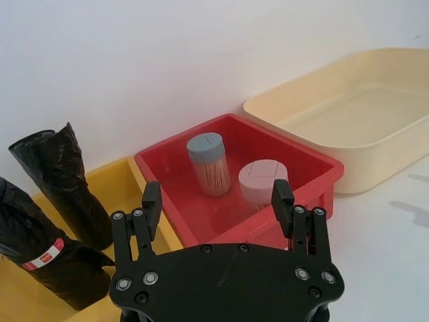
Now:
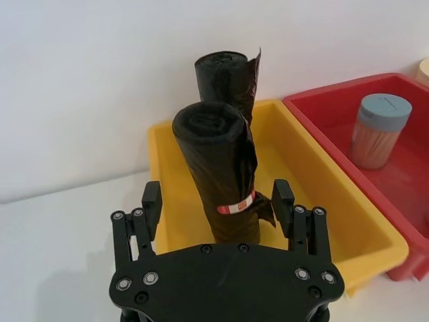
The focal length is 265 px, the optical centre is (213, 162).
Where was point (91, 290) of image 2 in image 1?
out of view
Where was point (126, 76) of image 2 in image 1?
out of view
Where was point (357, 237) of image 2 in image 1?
hidden
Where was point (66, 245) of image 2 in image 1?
out of view
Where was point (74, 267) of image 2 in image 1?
out of view
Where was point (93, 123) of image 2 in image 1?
out of view
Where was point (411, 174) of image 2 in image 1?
hidden
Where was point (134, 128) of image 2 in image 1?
out of view
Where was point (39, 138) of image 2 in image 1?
out of view
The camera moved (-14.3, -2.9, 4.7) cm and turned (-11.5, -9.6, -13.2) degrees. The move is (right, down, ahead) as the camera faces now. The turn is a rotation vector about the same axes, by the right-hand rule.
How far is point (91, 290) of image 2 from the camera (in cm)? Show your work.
Match in image 1: out of view, so can't triangulate
Estimated depth ≈ 27.1 cm
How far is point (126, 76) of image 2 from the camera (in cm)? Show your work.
Match in image 1: out of view, so can't triangulate
Estimated depth ≈ 29.8 cm
